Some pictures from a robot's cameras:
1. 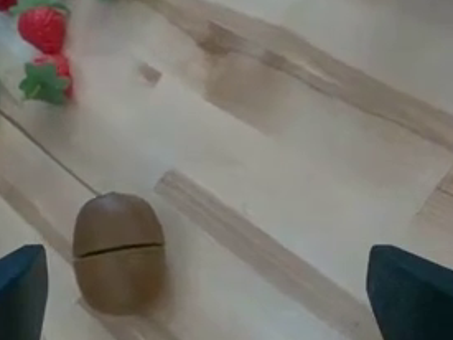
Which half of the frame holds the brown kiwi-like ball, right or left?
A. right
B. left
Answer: B.
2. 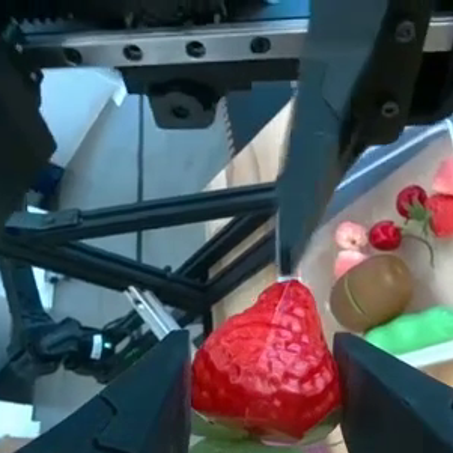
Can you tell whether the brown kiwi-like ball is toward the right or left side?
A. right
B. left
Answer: A.
